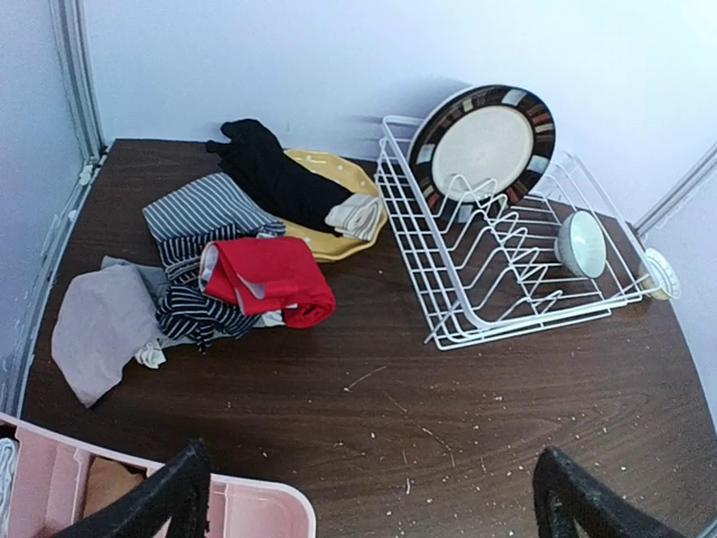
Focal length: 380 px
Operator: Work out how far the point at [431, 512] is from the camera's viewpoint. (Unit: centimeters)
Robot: about 33 cm
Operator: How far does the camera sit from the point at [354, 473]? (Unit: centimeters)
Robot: about 33 cm
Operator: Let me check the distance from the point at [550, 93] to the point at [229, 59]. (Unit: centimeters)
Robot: about 48 cm
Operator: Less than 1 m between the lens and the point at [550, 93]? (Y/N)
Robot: Y
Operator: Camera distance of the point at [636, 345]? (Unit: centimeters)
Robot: about 55 cm
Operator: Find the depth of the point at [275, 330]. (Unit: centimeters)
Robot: about 39 cm
